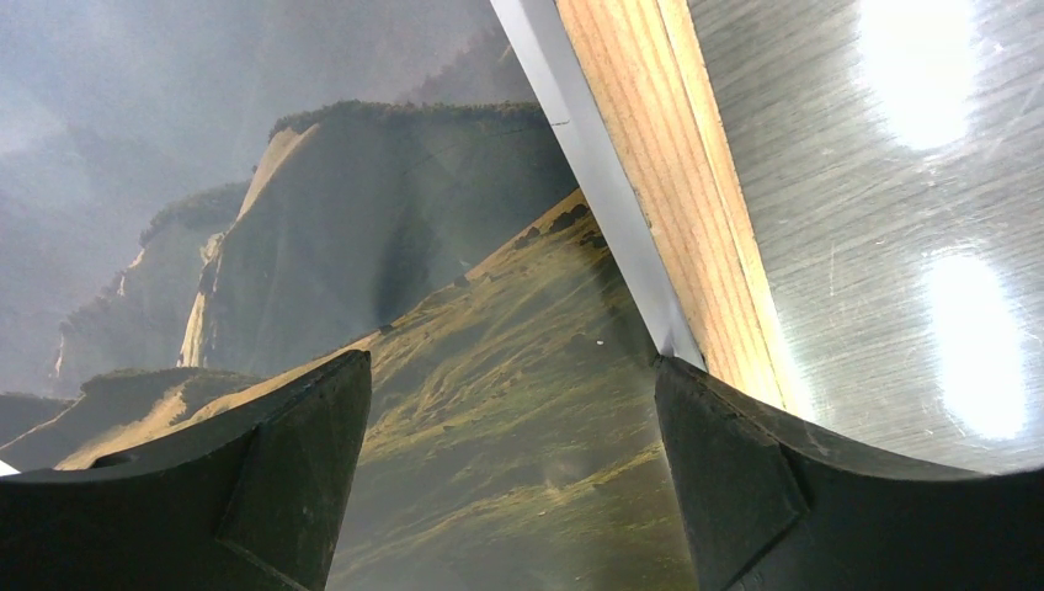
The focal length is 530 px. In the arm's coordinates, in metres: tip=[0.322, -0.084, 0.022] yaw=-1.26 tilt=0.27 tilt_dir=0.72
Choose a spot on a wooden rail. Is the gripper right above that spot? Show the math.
Wooden rail: at (664, 209)
Going straight down, the gripper lands at: (516, 345)
Gap right in the image: about 0.035 m
Gap up in the image: about 0.049 m
Image right, in the arm's axes = (cos(yaw), sin(yaw)) = (cos(-1.26), sin(-1.26)) = (0.306, -0.952)
Image up, in the arm's axes = (-sin(yaw), cos(yaw)) = (0.952, 0.306)
Move = gap right * image right + gap up * image up = 0.035 * (0.306, -0.952) + 0.049 * (0.952, 0.306) = (0.057, -0.018) m
New position = tip + move = (0.322, -0.084) + (0.057, -0.018) = (0.379, -0.102) m
Length of the move = sqrt(0.057^2 + (-0.018)^2) = 0.060 m
Lined up (within 0.02 m)? 0.060 >= 0.02, so no
